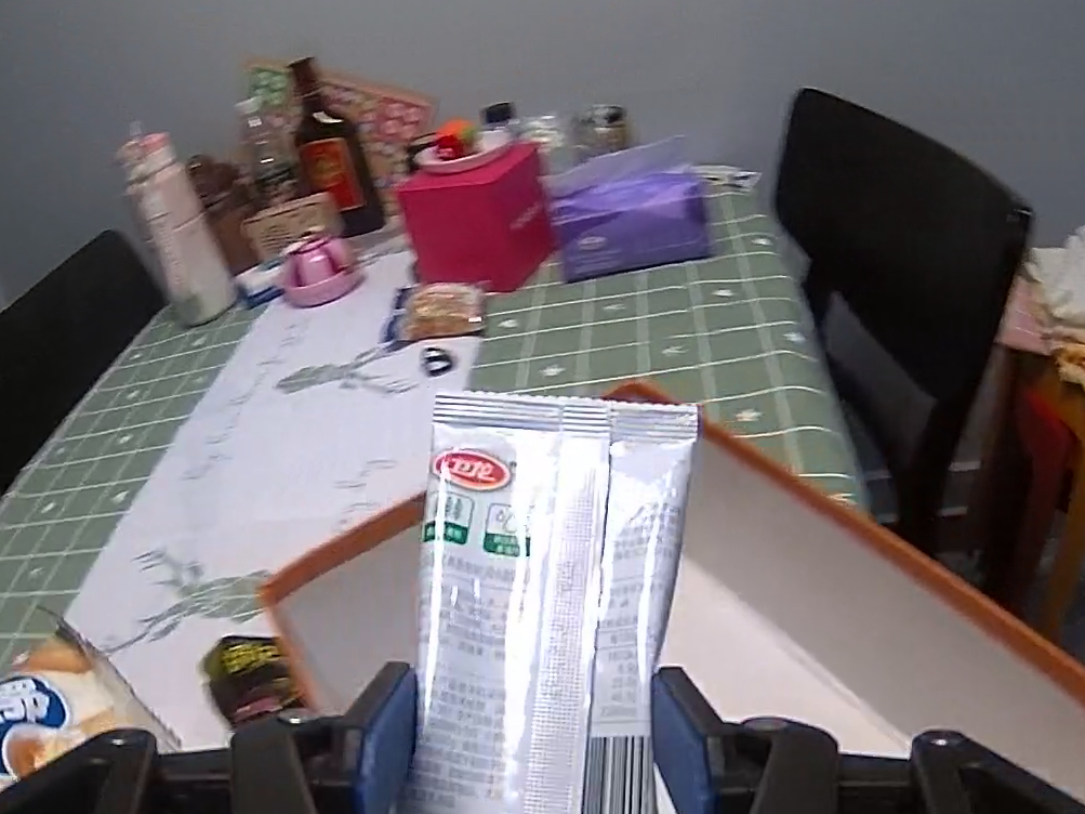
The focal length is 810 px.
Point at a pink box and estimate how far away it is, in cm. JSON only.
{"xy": [479, 219], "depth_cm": 74.3}
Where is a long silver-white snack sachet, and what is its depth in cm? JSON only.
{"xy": [550, 608], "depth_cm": 14.6}
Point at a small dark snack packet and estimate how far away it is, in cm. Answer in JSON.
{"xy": [252, 679], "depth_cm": 43.0}
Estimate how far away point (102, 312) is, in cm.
95.6
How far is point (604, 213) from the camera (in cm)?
72.9
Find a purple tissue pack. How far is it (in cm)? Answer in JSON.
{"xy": [631, 219], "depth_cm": 72.9}
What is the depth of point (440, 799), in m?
0.131
